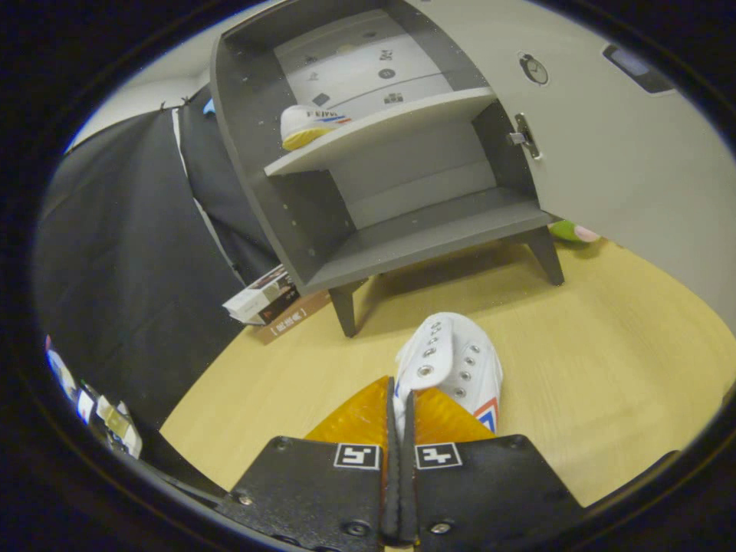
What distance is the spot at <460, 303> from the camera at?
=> about 0.334 m
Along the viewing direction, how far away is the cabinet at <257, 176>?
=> about 0.294 m
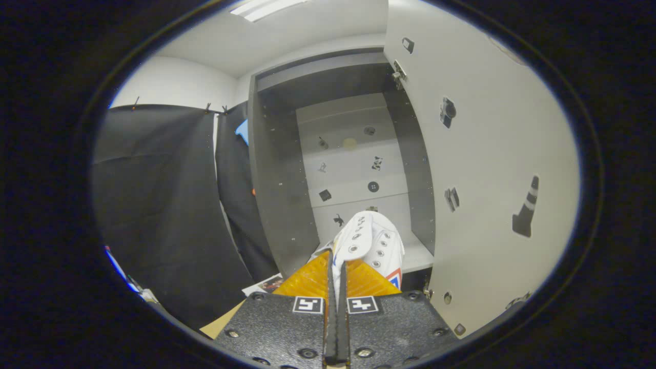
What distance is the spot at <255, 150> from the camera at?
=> about 0.336 m
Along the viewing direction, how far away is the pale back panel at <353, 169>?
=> about 0.574 m
